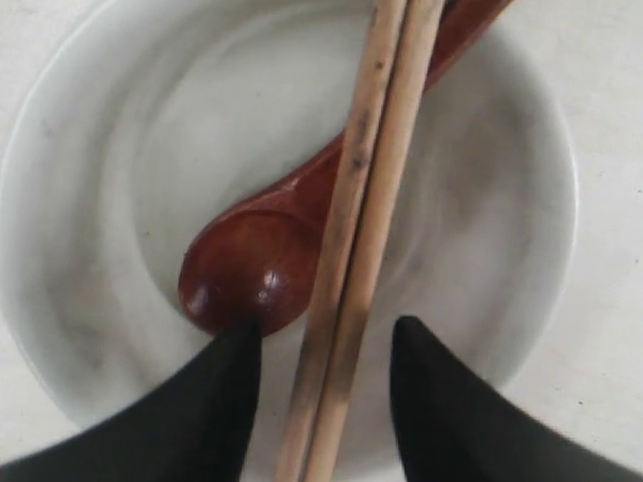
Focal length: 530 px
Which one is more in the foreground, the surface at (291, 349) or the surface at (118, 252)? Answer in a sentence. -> The surface at (118, 252) is closer.
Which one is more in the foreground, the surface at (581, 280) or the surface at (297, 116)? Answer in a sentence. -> The surface at (297, 116) is closer.
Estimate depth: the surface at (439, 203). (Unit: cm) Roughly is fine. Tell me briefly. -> 16 centimetres, roughly.
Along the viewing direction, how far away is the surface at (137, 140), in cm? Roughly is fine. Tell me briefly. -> Roughly 14 centimetres from the viewpoint.
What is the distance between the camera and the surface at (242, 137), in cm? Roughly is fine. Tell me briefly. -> About 15 centimetres.
